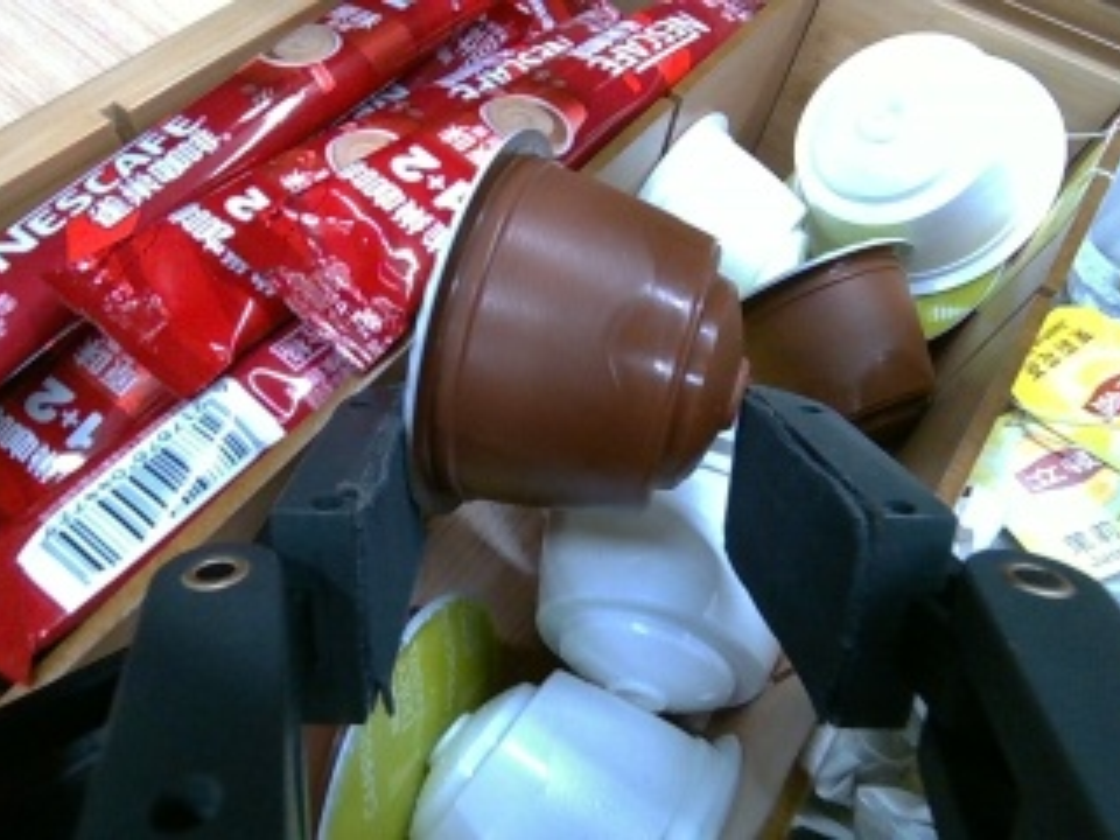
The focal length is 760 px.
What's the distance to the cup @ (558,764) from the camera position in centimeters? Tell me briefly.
Looking through the camera, the cup @ (558,764) is about 9.7 centimetres away.
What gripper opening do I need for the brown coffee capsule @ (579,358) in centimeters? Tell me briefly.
The width across the brown coffee capsule @ (579,358) works out to 3.7 centimetres.
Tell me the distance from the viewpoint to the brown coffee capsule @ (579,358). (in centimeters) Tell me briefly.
The brown coffee capsule @ (579,358) lies at roughly 8.4 centimetres from the camera.
